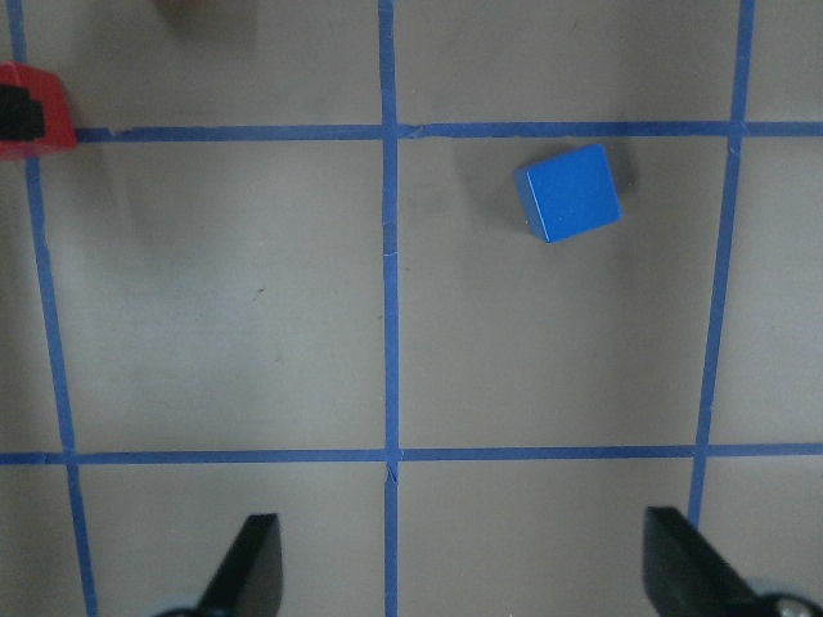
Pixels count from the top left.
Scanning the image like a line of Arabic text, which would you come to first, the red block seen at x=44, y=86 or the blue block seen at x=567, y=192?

the blue block

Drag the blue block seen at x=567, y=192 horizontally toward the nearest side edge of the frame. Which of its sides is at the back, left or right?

left

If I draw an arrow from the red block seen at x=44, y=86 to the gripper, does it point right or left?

right

